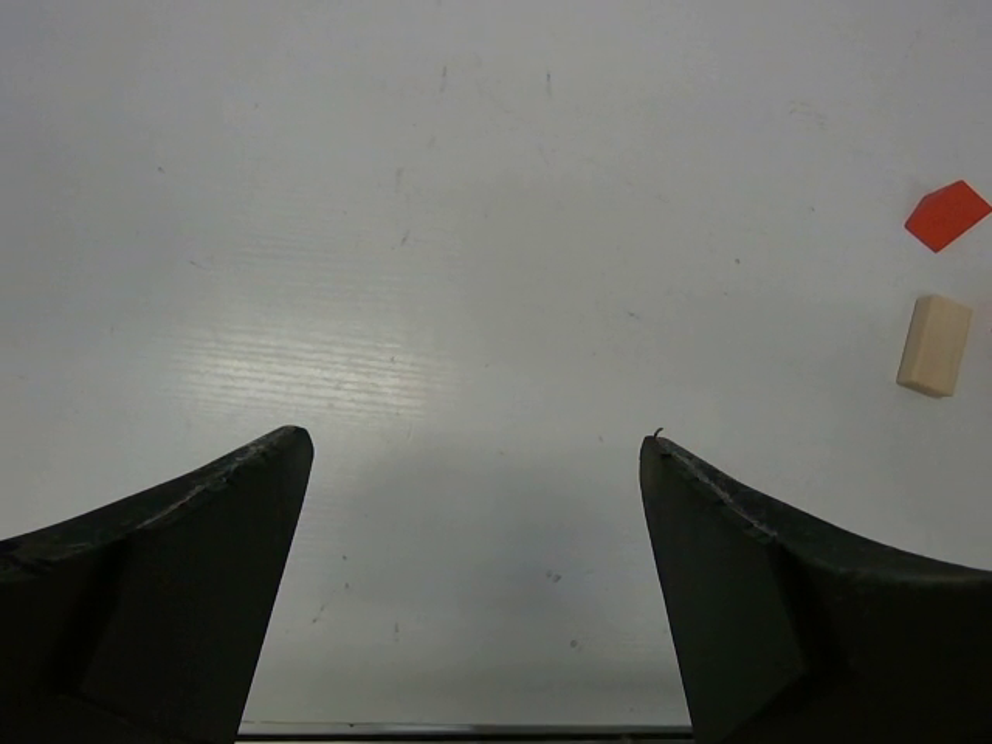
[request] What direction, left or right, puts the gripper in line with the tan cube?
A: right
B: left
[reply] A: right
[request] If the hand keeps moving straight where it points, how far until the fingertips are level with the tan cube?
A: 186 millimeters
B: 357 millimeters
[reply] A: 186 millimeters
